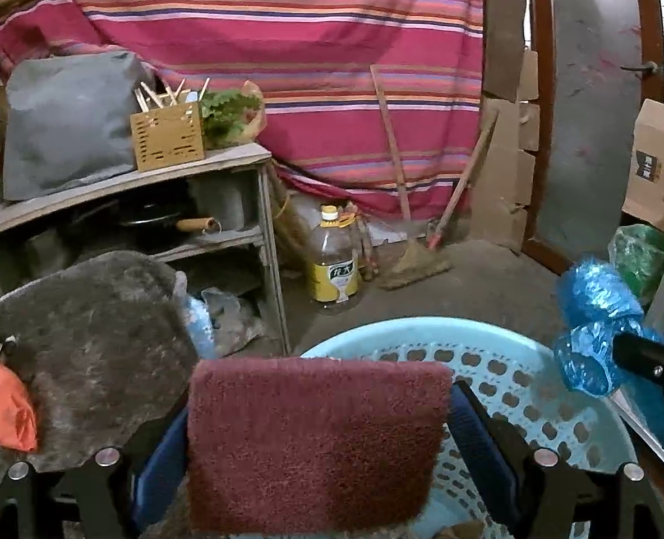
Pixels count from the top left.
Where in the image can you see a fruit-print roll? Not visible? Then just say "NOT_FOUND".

NOT_FOUND

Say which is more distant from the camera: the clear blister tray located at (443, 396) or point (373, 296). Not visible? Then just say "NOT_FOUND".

NOT_FOUND

Estimate how far from the lens point (301, 332) is. (Unit: mm) Number only.

1031

Locate any basket and estimate the distance from the camera (mm). Not visible? Then just say "NOT_FOUND".

(600, 433), 166 millimetres

checking depth order, point (492, 449) or point (604, 401) nearer the camera?

point (492, 449)

